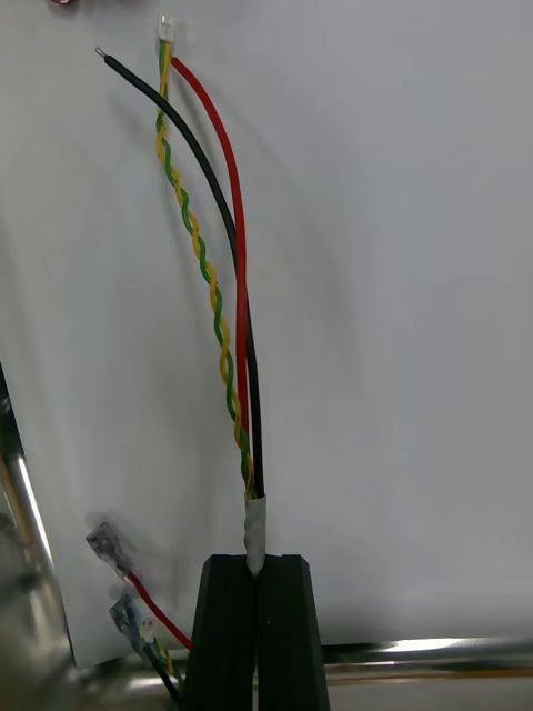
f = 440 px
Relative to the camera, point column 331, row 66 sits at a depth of 101 millimetres.
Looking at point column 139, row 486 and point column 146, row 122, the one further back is point column 139, row 486.
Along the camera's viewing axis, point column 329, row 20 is 99 millimetres out.
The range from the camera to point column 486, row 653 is 146 millimetres.
